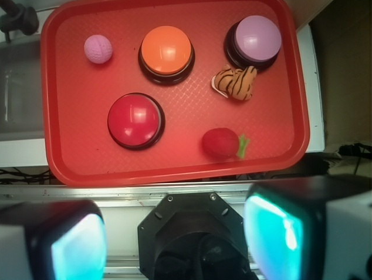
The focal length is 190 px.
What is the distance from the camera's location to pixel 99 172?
0.964ft

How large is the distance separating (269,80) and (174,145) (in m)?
0.187

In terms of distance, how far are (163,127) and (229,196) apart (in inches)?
5.69

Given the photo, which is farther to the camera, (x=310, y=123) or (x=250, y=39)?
(x=310, y=123)

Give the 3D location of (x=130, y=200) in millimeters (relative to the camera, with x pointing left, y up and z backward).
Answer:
(83, -91, -283)

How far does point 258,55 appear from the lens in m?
0.281

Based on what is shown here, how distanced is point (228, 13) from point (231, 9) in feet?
0.034

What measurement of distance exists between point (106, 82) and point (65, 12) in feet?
0.471

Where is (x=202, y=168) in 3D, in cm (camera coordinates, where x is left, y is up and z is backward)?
(-2.5, -4.3, -29.7)

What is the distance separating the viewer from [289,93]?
318 millimetres

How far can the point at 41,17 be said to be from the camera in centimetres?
30.3

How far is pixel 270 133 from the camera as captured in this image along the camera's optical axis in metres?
0.314

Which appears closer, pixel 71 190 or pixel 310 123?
pixel 71 190

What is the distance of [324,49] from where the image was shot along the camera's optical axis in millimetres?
322

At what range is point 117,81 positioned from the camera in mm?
302

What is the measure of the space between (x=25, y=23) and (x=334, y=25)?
1.674 ft

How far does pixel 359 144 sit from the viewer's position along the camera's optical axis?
0.897 ft

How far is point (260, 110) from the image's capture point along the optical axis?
31.4 cm

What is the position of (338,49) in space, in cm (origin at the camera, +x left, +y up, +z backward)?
(-24.5, 14.4, -29.3)

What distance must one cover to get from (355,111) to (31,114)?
50.7cm
